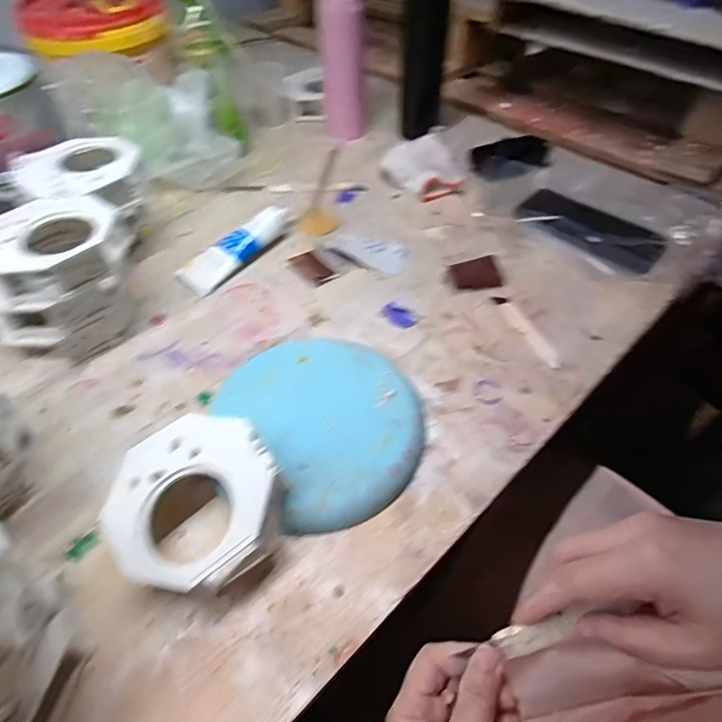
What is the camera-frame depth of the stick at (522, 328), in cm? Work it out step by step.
Edge pixels: (497, 296), (559, 368)
Actual size across the line of sight ≈ 9.5 cm
Apparent size = √((559 - 497)² + (368 - 296)²) = 95 px
Focal length ≈ 480 px
Depth = focal length · actual size / apparent size = 480 · 9.5 / 95 = 48.0 cm
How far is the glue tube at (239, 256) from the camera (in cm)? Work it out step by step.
Edge pixels: (188, 287), (287, 209)
Actual size across the line of sight ≈ 14.6 cm
Apparent size = √((287 - 188)² + (287 - 209)²) = 126 px
Depth = focal length · actual size / apparent size = 480 · 14.6 / 126 = 55.6 cm
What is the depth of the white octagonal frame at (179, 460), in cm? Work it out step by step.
Edge pixels: (100, 512), (281, 512)
Actual size across the line of sight ≈ 13.1 cm
Apparent size = 281 - 100 = 181 px
Depth = focal length · actual size / apparent size = 480 · 13.1 / 181 = 34.7 cm
